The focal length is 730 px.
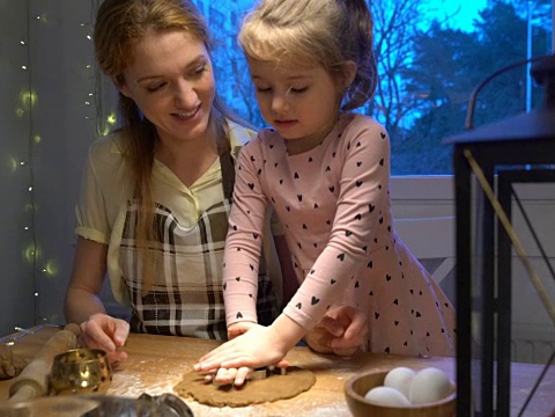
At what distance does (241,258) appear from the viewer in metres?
1.30

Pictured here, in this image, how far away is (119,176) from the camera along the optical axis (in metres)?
1.61

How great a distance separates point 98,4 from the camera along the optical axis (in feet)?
8.71

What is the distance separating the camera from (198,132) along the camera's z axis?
1.51 meters

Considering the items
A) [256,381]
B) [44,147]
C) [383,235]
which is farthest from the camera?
[44,147]

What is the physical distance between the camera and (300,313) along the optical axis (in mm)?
1147

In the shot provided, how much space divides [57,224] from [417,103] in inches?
55.3

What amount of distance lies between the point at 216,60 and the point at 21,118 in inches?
30.0

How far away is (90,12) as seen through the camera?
8.76ft

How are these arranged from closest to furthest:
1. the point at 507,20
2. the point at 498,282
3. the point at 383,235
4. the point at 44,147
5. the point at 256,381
1. the point at 498,282
2. the point at 256,381
3. the point at 383,235
4. the point at 507,20
5. the point at 44,147

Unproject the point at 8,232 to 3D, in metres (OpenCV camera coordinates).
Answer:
(-0.97, 0.09, 2.65)

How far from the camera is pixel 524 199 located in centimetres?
63

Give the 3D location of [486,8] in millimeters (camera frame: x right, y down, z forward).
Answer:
(666, -637, 2310)

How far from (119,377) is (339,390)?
364 mm

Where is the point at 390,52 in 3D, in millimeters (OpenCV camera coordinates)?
(377, -520, 2430)

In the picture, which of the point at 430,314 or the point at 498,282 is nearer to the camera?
the point at 498,282

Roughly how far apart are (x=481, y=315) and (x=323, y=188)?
1.97 feet

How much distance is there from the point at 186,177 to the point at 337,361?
579mm

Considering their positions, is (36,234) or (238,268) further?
(36,234)

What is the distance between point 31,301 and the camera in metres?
2.80

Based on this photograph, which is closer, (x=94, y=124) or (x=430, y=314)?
(x=430, y=314)

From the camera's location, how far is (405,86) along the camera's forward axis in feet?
7.97

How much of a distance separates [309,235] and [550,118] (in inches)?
29.1
